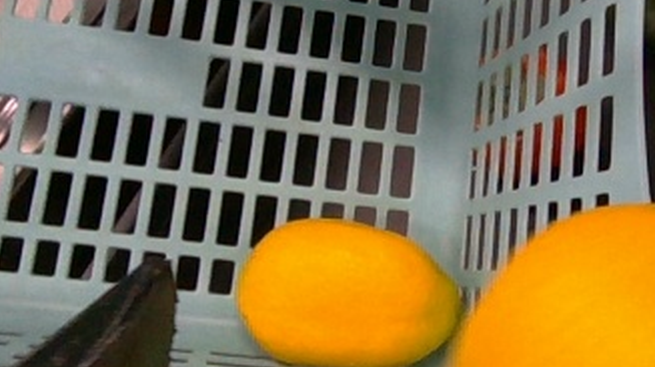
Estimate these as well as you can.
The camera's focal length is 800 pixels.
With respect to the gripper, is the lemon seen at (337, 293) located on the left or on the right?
Confirmed: left.
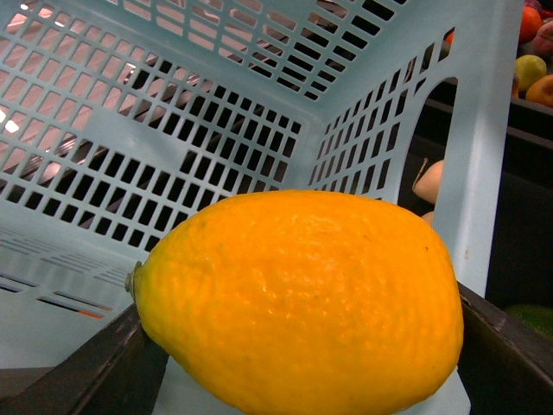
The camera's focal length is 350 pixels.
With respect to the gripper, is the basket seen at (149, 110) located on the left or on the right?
Confirmed: left.
